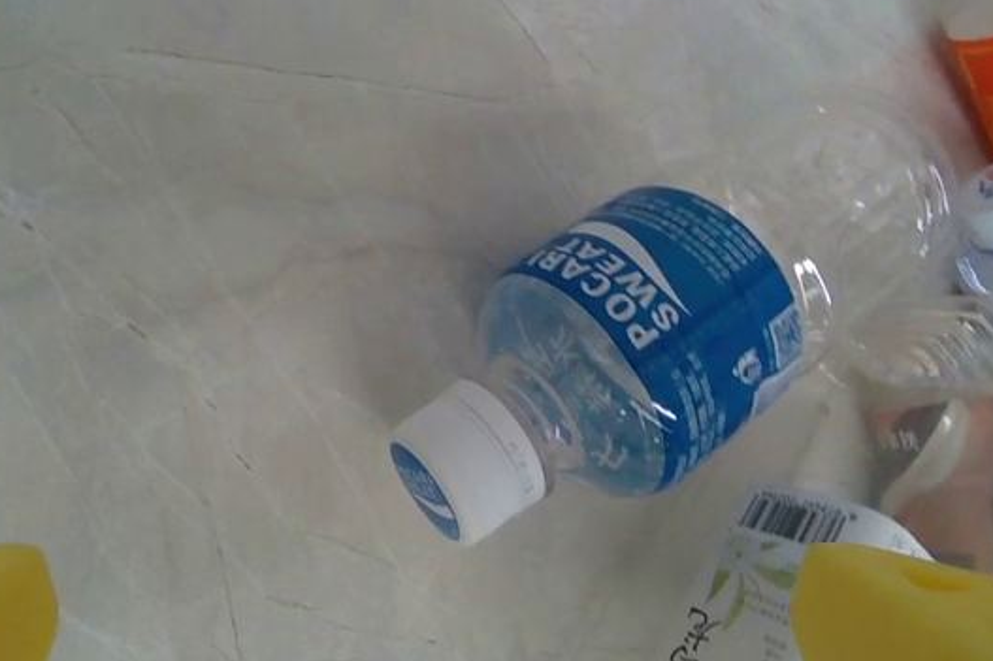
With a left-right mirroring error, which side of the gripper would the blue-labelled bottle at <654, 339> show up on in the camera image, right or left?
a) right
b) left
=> b
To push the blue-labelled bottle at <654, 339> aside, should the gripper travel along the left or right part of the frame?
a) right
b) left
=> a
